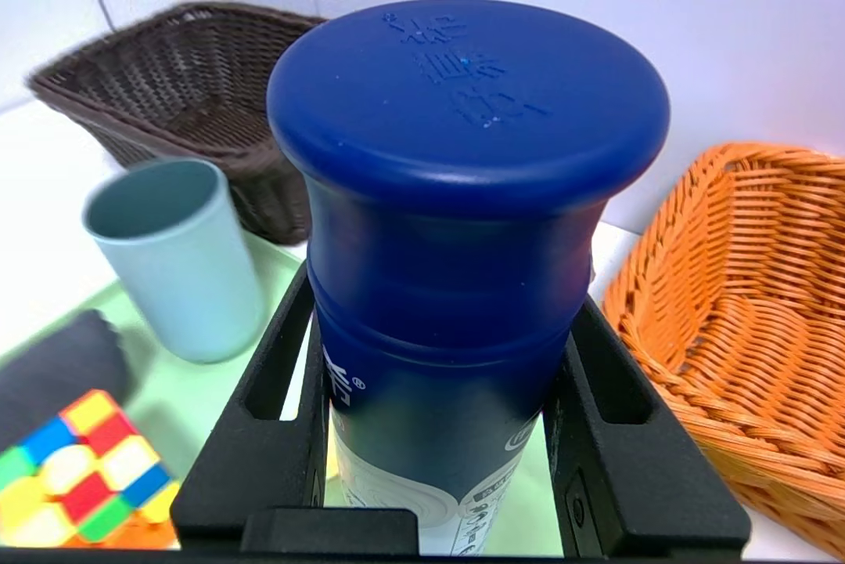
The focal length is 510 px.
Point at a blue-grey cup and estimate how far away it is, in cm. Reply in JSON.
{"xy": [176, 276], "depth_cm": 25.4}
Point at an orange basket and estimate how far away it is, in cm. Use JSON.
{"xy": [742, 302], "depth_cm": 30.2}
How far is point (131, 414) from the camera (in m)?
0.295
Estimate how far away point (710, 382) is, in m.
0.270
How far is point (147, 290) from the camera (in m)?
0.259
